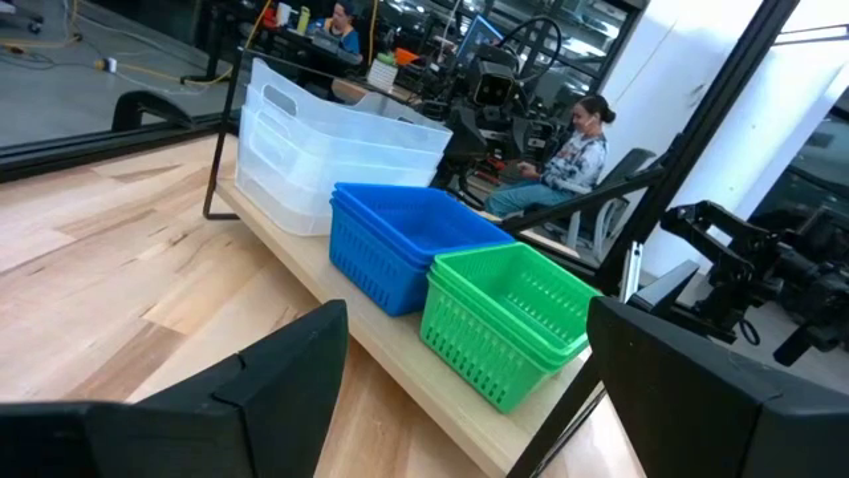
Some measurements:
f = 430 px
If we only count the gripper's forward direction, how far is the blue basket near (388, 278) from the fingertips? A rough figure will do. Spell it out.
Nine inches
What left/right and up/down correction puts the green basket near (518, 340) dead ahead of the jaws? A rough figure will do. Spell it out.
Right two inches, down four inches
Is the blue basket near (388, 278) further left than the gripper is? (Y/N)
Y
